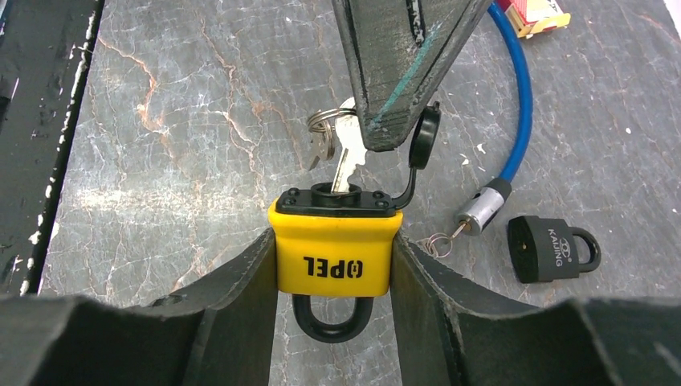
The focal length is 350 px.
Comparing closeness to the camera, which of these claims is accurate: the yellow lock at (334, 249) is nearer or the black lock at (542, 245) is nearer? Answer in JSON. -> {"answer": "the yellow lock is nearer"}
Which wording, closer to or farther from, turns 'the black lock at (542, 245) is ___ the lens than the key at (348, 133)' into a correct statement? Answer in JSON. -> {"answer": "farther from"}
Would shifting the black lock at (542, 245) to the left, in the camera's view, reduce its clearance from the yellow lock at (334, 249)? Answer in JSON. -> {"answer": "yes"}
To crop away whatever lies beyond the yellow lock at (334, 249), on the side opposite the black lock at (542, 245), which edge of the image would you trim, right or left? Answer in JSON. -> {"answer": "left"}
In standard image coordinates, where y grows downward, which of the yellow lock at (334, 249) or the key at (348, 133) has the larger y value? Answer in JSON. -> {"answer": "the yellow lock"}
